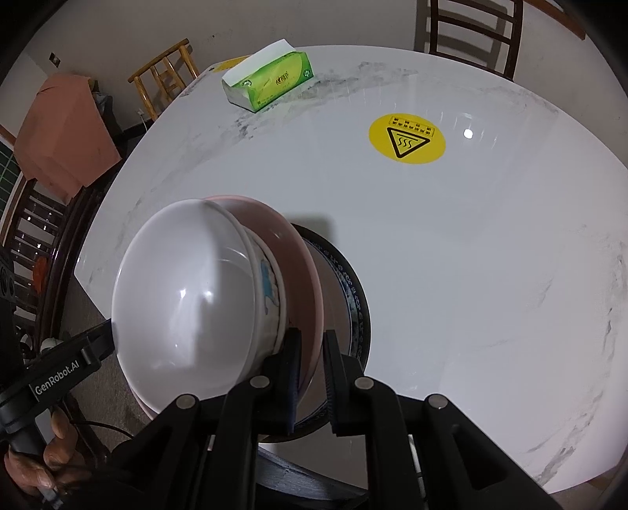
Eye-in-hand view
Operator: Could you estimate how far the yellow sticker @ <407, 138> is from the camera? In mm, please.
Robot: 246 mm
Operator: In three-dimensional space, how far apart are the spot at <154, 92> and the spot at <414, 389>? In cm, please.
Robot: 204.4 cm
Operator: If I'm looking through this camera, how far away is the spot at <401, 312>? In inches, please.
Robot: 7.7 in
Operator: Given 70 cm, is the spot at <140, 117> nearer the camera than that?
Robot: no
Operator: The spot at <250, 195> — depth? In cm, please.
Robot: 27.0 cm
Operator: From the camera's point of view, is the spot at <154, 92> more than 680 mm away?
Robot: yes
